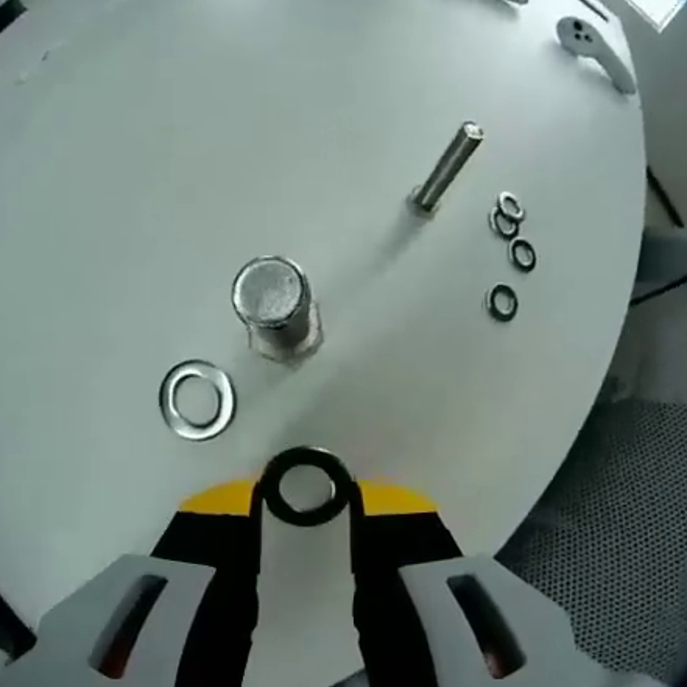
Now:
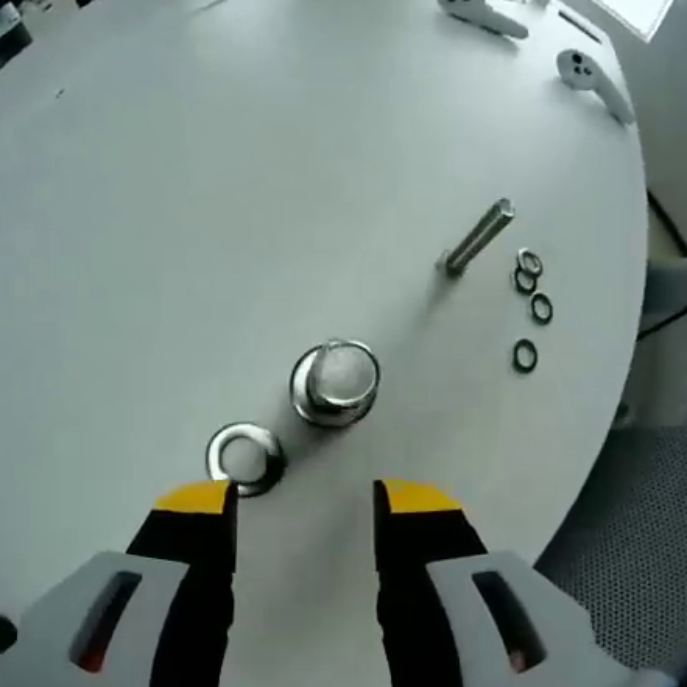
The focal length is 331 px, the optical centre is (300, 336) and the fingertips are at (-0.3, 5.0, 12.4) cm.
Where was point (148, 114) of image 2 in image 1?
[130, 72]
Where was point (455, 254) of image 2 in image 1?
[425, 188]
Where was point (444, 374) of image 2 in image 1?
[411, 315]
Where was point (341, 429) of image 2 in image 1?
[294, 364]
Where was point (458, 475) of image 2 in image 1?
[425, 427]
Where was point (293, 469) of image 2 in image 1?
[246, 409]
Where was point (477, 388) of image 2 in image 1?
[448, 333]
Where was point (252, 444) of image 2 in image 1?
[204, 383]
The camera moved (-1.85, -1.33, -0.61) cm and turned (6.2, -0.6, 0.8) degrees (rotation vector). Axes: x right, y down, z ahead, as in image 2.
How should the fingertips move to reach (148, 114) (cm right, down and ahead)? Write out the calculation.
In image 1: (130, 72)
Lens distortion: too large to triangulate
Estimated depth: about 19.8 cm
Right of the camera: about -12.1 cm
Down from the camera: about -17.6 cm
From the fingertips = (right, down, depth) - fingertips = (-12.1, -17.6, 19.8) - (-0.3, 5.0, 12.4) = (-11.8, -22.6, 7.4) cm
Would closing now pinch that exact spot? no
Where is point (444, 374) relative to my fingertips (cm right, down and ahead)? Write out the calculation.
In image 1: (411, 315)
Lens distortion: too large to triangulate
Estimated depth: about 15.0 cm
Right of the camera: about 7.0 cm
Down from the camera: about 1.9 cm
From the fingertips = (right, down, depth) - fingertips = (7.0, 1.9, 15.0) - (-0.3, 5.0, 12.4) = (7.3, -3.1, 2.6) cm
Would closing now pinch that exact spot? no
